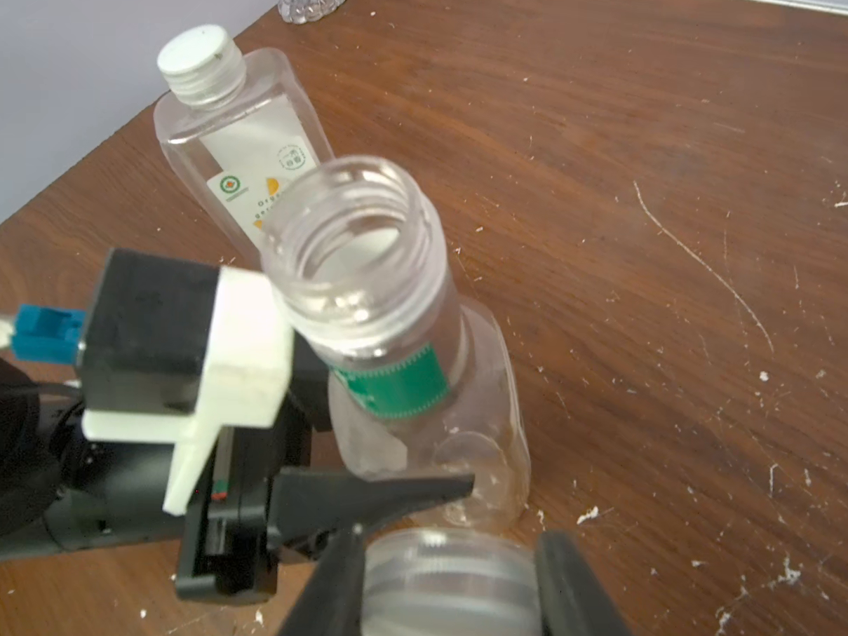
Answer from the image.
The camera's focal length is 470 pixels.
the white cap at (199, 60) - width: 0.04 m
